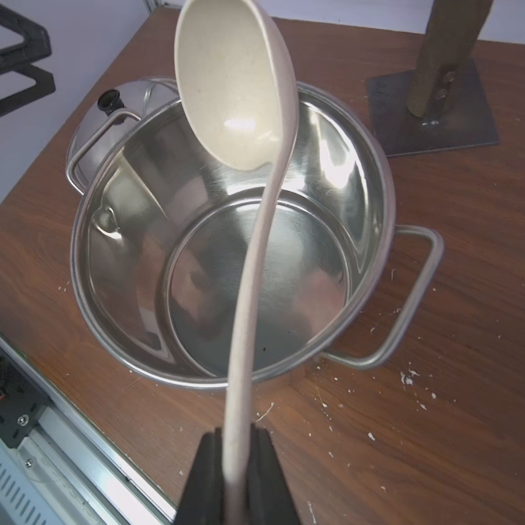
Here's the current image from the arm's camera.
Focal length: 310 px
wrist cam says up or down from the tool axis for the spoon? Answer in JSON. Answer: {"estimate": "up"}
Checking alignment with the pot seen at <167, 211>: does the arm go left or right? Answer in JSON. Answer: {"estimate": "left"}
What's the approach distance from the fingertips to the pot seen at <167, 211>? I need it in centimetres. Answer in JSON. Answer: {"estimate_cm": 31.3}
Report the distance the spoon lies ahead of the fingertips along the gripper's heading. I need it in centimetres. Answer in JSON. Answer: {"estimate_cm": 13.2}
